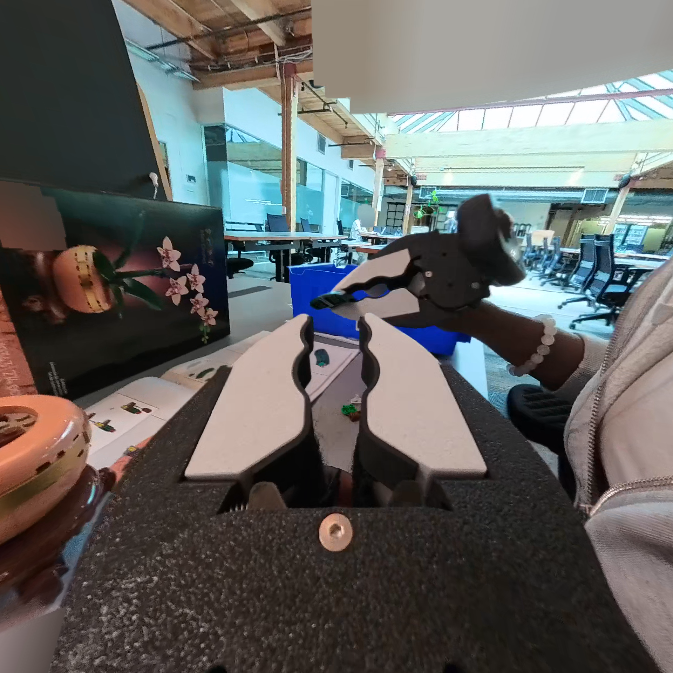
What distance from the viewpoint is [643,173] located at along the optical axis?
4686 millimetres

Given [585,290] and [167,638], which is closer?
[167,638]

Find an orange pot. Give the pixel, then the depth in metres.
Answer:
(36, 469), 0.122 metres

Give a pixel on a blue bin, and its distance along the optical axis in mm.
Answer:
(339, 326), 471 mm

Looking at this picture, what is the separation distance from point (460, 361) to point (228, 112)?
5701 mm

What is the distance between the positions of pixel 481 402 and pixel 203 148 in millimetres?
6084

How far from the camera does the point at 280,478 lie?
69 millimetres

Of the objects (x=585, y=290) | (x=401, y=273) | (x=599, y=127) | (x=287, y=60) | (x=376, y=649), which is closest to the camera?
(x=376, y=649)

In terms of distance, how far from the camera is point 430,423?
7.4 centimetres

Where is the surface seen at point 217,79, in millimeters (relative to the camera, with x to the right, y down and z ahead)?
(-1784, -3847, 4219)

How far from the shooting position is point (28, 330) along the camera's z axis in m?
0.233

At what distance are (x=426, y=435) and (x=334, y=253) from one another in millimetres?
5027

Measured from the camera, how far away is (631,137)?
4.360m

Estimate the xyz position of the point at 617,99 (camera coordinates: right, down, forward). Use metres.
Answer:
(4.117, -3.474, 4.143)

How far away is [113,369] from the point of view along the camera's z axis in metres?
0.301

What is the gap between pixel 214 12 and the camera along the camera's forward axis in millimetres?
3553

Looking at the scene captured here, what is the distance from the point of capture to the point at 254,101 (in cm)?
470.8

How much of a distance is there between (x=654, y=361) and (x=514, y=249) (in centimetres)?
10.2
